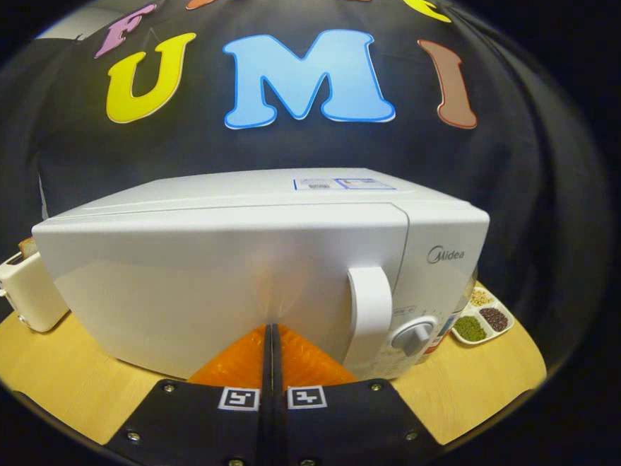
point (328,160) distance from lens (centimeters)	44
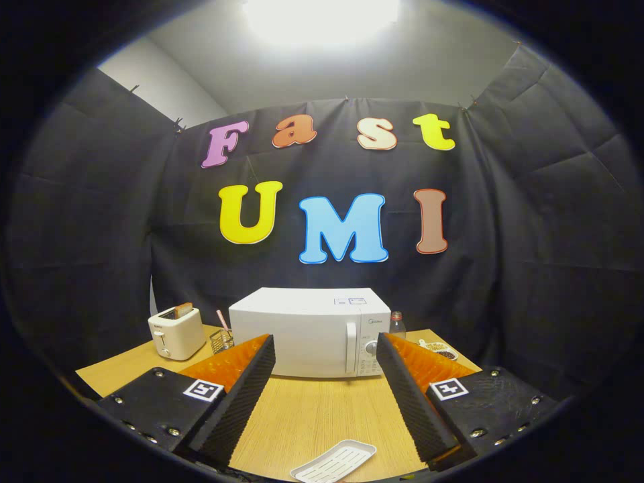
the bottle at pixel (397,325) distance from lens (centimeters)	49
